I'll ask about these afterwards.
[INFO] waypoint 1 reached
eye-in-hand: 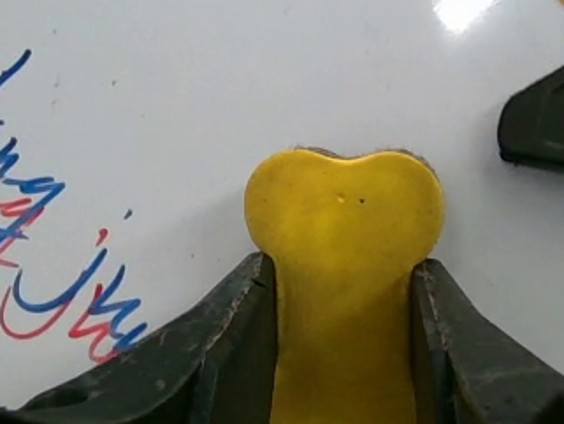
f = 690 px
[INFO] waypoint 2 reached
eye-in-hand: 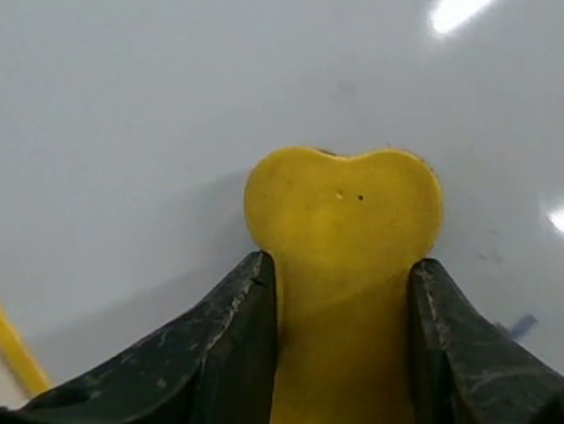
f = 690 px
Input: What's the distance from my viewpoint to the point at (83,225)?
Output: 18.6 cm.
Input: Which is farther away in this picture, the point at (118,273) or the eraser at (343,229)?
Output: The point at (118,273).
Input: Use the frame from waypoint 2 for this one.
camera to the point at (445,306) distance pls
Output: 10.9 cm.
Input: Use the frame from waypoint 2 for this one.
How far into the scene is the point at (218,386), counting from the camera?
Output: 8.4 cm.
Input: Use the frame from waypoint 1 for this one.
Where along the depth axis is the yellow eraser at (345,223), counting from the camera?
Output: 13.4 cm.
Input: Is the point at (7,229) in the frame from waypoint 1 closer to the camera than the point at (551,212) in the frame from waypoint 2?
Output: No.
